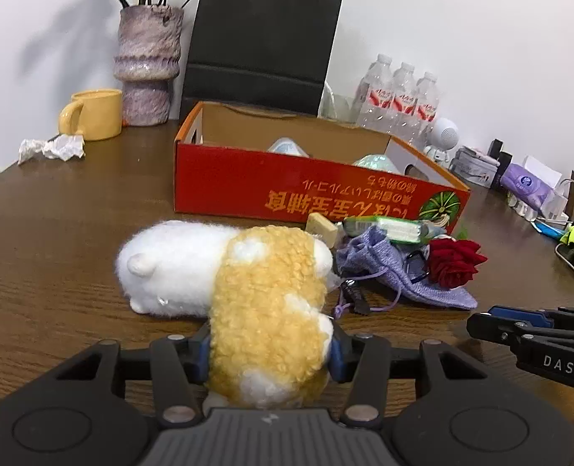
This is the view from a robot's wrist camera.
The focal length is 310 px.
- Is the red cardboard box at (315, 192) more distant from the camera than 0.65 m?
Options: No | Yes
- No
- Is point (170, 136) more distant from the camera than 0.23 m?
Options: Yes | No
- Yes
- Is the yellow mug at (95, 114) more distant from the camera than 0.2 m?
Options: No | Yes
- Yes
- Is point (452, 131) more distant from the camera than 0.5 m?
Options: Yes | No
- Yes
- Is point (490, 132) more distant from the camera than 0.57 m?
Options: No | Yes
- Yes
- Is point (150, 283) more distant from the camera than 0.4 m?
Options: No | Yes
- No
